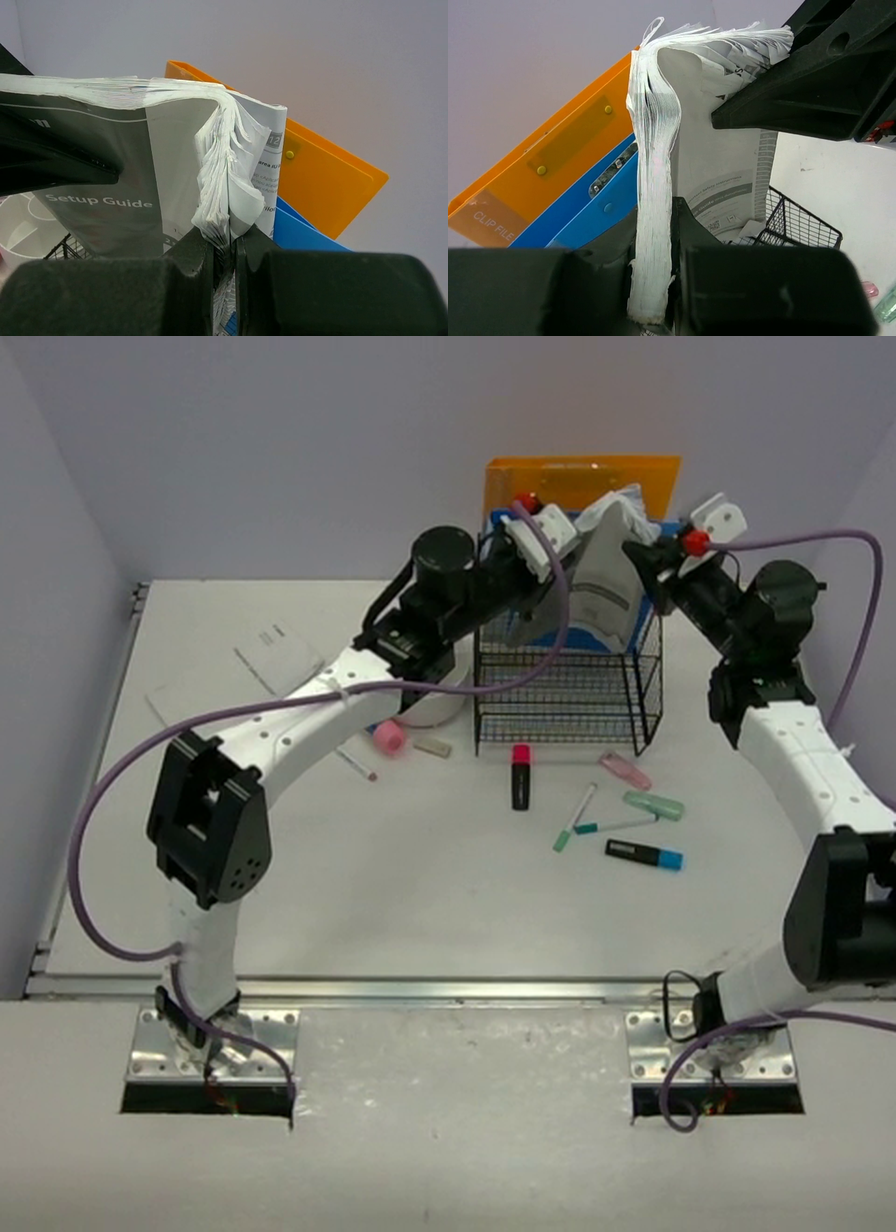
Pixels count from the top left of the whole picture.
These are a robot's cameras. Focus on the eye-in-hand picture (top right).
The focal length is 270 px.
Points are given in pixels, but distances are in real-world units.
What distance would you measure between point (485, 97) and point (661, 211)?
1.155ft

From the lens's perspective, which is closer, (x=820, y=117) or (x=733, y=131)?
(x=820, y=117)

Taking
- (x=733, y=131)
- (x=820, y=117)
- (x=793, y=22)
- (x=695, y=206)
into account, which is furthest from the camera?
(x=695, y=206)

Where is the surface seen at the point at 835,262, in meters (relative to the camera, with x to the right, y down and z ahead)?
(0.020, 0.011, 0.034)

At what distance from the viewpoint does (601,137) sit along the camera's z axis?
27.8cm

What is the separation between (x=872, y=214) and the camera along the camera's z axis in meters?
0.45

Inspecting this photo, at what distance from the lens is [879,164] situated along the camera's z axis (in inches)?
19.73

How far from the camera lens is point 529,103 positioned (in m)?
0.37

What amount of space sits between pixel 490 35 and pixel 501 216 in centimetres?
23.2

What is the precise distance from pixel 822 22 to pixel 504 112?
0.37m

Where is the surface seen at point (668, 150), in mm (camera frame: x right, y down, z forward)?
(-2, -8, 97)

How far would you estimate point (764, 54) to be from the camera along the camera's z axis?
13.0 centimetres

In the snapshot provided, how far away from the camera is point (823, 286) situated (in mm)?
31

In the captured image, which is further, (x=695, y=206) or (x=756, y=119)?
(x=695, y=206)

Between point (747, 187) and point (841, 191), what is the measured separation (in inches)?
13.50

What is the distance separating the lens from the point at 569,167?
25.9 centimetres

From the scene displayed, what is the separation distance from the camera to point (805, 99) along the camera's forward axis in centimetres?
14.0
